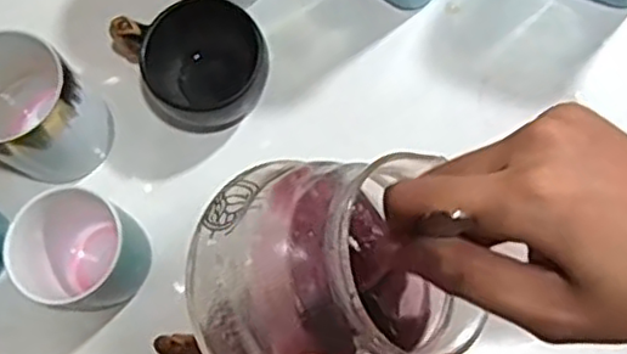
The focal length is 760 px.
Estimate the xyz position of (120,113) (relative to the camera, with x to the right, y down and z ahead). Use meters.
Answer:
(-0.135, -0.046, 0.551)

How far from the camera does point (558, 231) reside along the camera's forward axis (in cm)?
23.8

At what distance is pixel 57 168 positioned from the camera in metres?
0.53

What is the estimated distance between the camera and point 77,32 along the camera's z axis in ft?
1.85

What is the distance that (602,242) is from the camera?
0.781ft

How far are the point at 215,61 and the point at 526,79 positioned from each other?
22.3cm

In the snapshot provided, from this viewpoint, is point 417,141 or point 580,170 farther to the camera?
point 417,141

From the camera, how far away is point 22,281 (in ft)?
1.48

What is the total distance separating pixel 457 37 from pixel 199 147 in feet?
0.66

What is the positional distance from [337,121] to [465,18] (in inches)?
4.78

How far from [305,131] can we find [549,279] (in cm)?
30.3

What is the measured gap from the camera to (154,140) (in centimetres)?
54.8

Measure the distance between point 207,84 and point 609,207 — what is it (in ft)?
1.16

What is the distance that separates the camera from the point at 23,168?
20.40 inches

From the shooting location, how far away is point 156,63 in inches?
20.90

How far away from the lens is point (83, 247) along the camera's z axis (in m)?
0.52

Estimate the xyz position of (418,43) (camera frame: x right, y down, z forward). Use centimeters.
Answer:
(7.6, -9.7, 54.0)

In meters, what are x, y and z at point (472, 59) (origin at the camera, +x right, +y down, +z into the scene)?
(0.115, -0.085, 0.539)

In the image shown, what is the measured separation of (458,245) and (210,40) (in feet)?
1.09
